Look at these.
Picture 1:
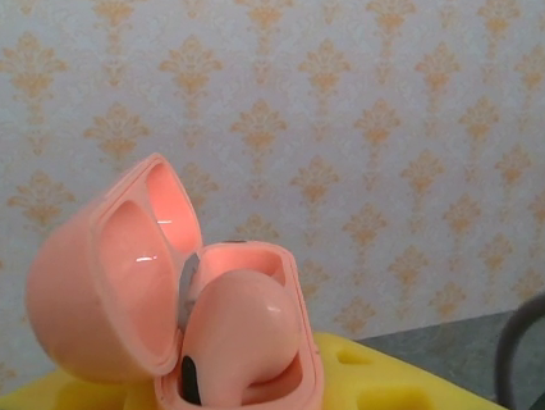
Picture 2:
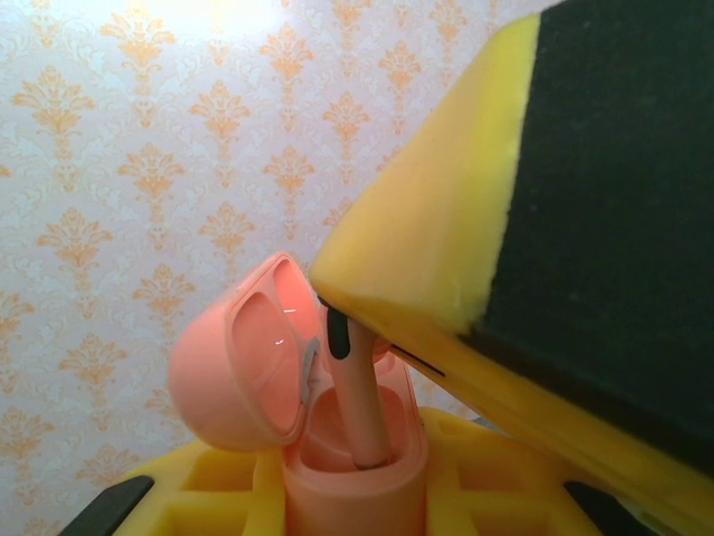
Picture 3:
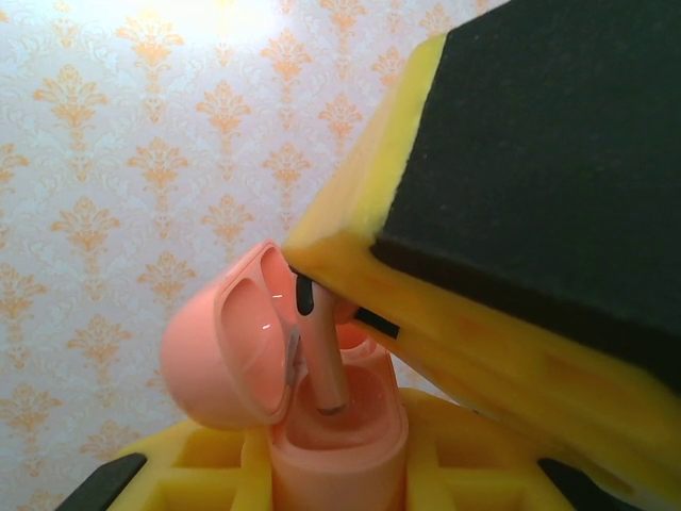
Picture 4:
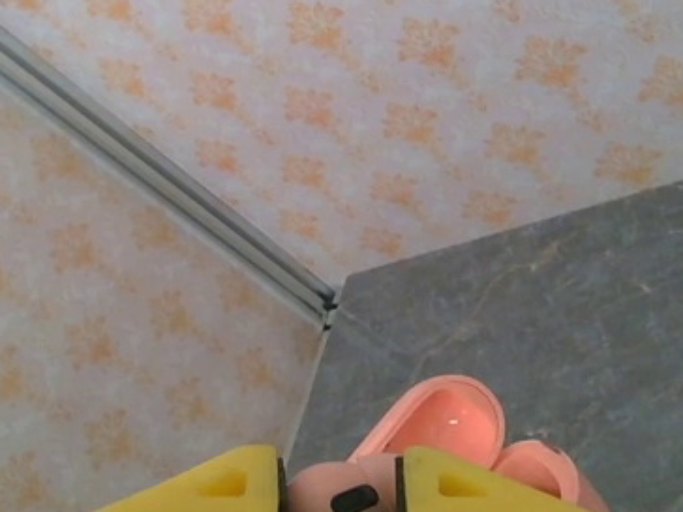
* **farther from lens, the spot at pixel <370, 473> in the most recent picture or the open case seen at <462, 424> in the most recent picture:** The open case seen at <462, 424> in the most recent picture.
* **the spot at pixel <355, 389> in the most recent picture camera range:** 75.6 centimetres.
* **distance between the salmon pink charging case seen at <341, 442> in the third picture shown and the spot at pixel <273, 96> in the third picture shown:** 46.6 centimetres.
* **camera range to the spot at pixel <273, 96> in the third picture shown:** 47.5 centimetres.
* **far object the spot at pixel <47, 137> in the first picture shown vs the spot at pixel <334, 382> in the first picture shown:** The spot at pixel <47, 137> in the first picture shown.
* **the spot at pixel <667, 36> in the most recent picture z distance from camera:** 50.4 centimetres.
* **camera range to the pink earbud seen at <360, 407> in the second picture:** 6.4 centimetres.
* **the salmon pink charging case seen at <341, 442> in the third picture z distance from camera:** 6.7 centimetres.
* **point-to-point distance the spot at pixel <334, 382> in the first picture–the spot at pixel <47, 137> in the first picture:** 43.7 centimetres.
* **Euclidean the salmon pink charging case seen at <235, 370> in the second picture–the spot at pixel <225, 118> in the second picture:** 44.2 centimetres.
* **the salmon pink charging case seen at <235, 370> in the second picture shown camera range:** 5.5 centimetres.
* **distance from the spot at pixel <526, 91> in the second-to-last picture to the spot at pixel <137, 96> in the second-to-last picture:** 45.6 centimetres.
